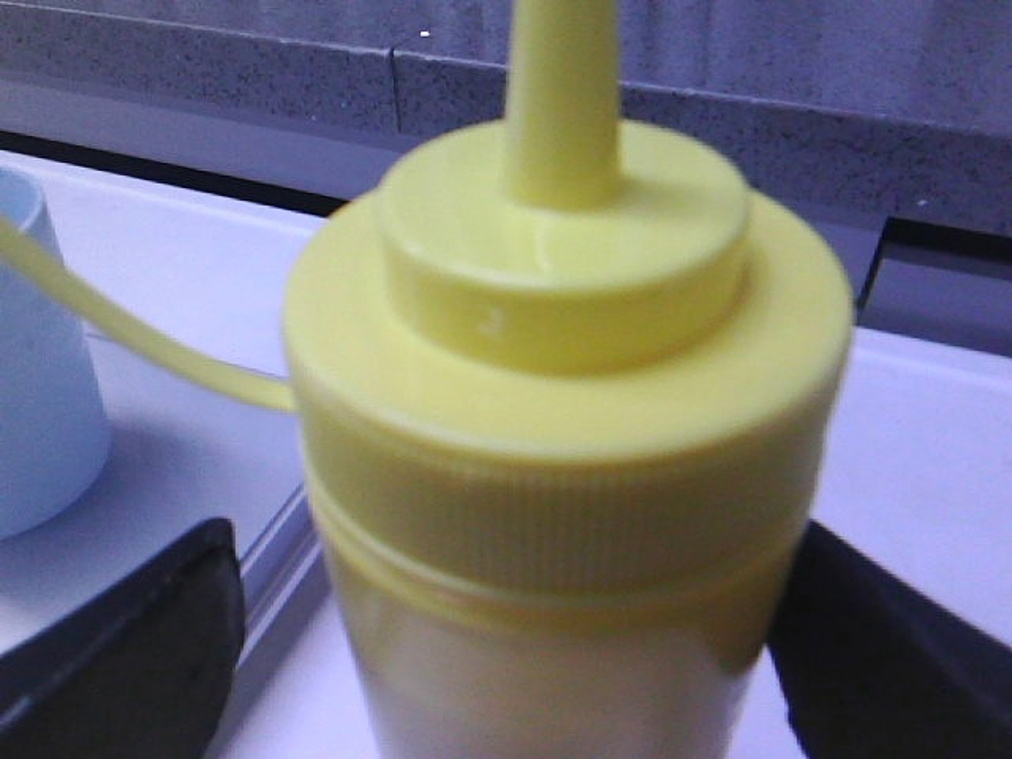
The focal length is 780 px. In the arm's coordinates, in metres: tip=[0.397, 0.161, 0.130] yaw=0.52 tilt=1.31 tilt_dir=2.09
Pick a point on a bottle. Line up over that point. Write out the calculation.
Bottle: pixel (566, 343)
Where the gripper would land: (521, 575)
Offset right in the picture ≈ 0.005 m
Offset up in the picture ≈ -0.020 m (as if seen from straight overhead; perspective puts the point's pixel above the landing spot)
Picture right, in the arm's axes = (cos(yaw), sin(yaw)) = (cos(0.52), sin(0.52)) = (0.868, 0.497)
Picture up, in the arm's axes = (-sin(yaw), cos(yaw)) = (-0.497, 0.868)
Move = offset right × picture right + offset up × picture up = 0.005 × (0.868, 0.497) + (-0.020) × (-0.497, 0.868) = (0.014, -0.015) m
Goal = tip + move = (0.397, 0.161) + (0.014, -0.015) = (0.411, 0.146) m
Distance to move = √(0.014² + (-0.015)²) = 0.021 m
Already lined up (within 0.02 m)? 0.021 ≥ 0.02, so no
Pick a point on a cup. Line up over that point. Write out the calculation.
Cup: pixel (54, 426)
Where the gripper would land: (521, 575)
Offset right in the picture ≈ -0.120 m
Offset up in the picture ≈ 0.080 m
Picture right, in the arm's axes = (cos(yaw), sin(yaw)) = (cos(0.52), sin(0.52)) = (0.868, 0.497)
Picture up, in the arm's axes = (-sin(yaw), cos(yaw)) = (-0.497, 0.868)
Move = offset right × picture right + offset up × picture up = -0.120 × (0.868, 0.497) + 0.080 × (-0.497, 0.868) = (-0.144, 0.010) m
Goal = tip + move = (0.397, 0.161) + (-0.144, 0.010) = (0.253, 0.171) m
Distance to move = √((-0.144)² + 0.010²) = 0.144 m
Already lined up (within 0.02 m)? 0.144 ≥ 0.02, so no
